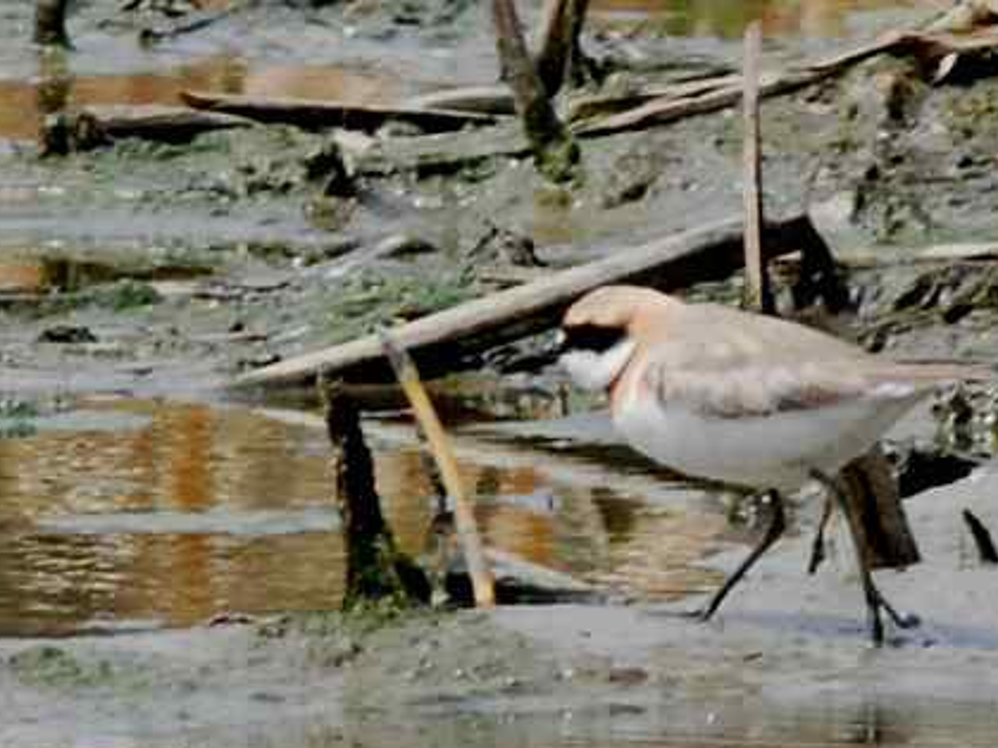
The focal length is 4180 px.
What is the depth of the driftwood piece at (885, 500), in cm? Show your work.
Edges: (862, 456), (902, 570)
Real span ≈ 27.2 cm
Apparent span = √((902 − 862)² + (570 − 456)²) = 121 px
Distance = focal length × real span ÷ apparent span = 4180 × 27.2 ÷ 121 = 939.6 cm
